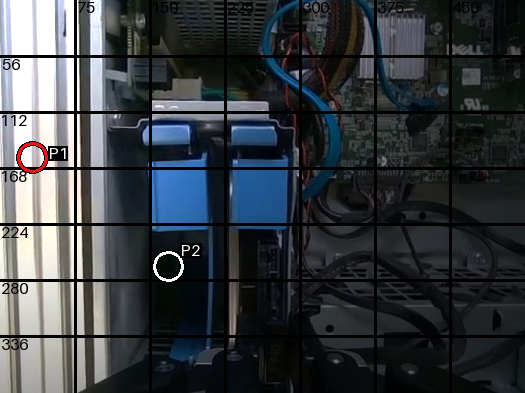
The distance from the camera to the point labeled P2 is 0.288 m.
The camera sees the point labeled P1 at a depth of 0.297 m.
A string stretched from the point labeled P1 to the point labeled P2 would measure 0.126 m.
